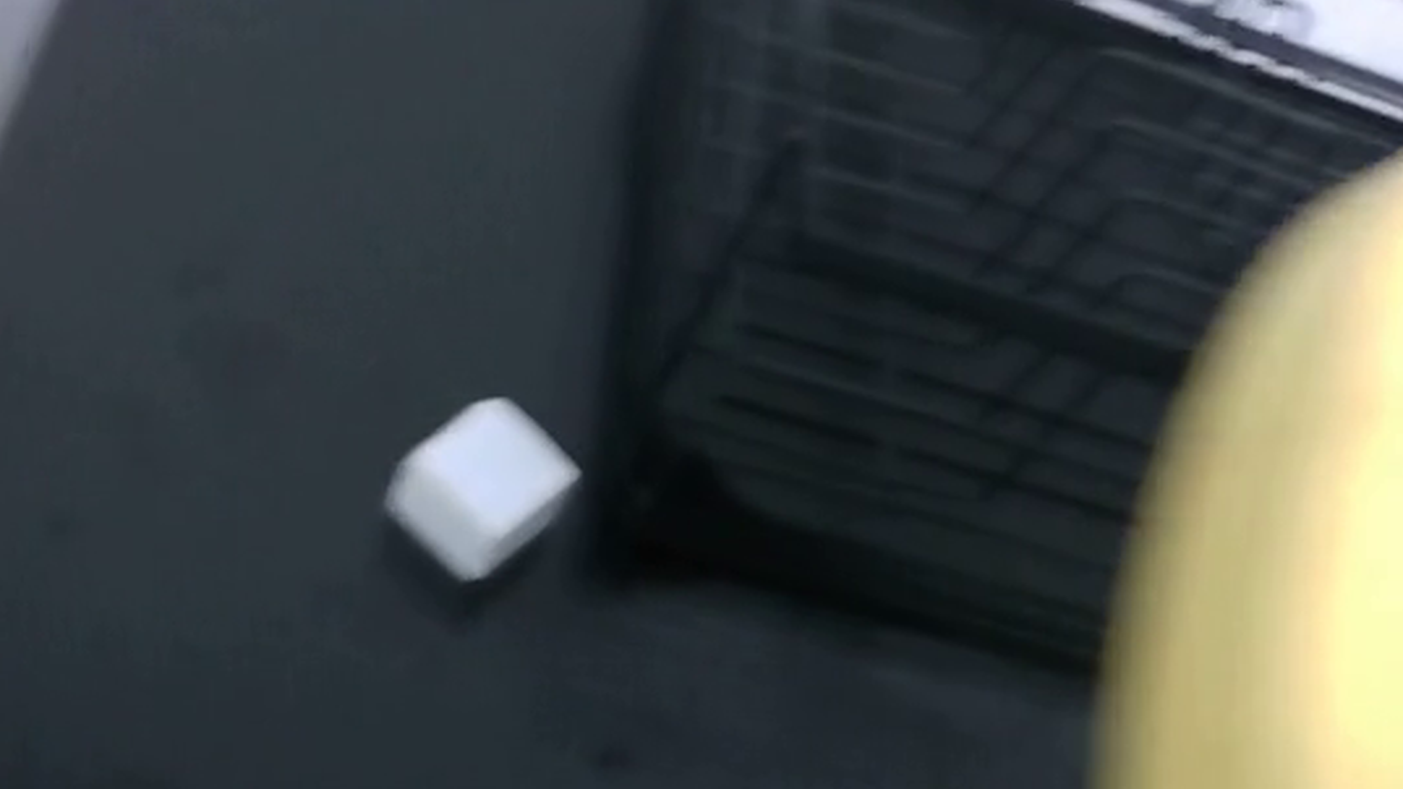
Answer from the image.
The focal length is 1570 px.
If the image were mirrored left to right before planning, on which side, left or right, would the white cube at (479, 484) appear? -> right
Pulling the white cube at (479, 484) to centre it in the picture: is the trailing edge its left or right side? -> left
